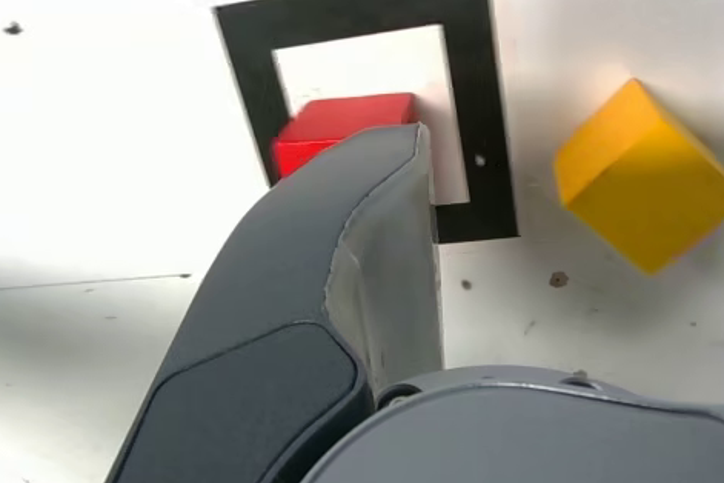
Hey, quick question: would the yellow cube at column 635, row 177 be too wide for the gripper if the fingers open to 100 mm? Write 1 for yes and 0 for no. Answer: 0
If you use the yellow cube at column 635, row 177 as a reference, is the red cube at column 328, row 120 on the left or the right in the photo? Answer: Left
